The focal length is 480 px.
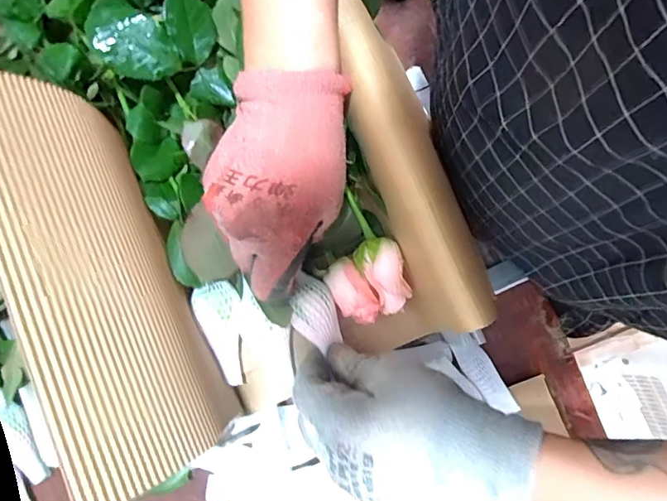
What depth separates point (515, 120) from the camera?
217 millimetres

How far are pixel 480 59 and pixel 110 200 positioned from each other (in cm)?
22.2

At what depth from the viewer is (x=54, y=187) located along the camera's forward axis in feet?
0.866

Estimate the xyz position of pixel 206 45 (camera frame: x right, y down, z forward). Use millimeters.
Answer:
(-86, -140, 325)

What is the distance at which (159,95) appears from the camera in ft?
1.088

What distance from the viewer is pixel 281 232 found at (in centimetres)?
25.4

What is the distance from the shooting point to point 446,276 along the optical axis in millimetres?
275

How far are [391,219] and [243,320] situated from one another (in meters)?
0.121

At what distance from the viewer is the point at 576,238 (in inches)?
9.68

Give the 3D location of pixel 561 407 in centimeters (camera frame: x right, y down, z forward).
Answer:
(19.7, 13.6, 40.8)

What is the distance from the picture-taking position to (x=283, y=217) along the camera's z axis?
25.4 cm

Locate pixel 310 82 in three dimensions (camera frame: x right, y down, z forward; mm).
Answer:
(-12, -89, 253)

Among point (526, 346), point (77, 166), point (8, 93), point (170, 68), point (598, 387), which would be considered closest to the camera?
point (8, 93)

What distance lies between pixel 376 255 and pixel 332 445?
117mm

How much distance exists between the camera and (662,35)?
139mm

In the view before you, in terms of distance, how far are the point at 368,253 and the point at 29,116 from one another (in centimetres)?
20.3

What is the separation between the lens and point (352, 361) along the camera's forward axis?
0.960 feet

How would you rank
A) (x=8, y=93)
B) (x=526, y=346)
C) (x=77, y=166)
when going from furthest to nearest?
(x=526, y=346) > (x=77, y=166) > (x=8, y=93)

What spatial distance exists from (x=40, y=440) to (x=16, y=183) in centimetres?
25.5

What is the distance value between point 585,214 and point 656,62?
89 mm

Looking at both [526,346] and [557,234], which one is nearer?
[557,234]

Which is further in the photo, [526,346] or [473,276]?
[526,346]

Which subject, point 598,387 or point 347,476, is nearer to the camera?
point 347,476
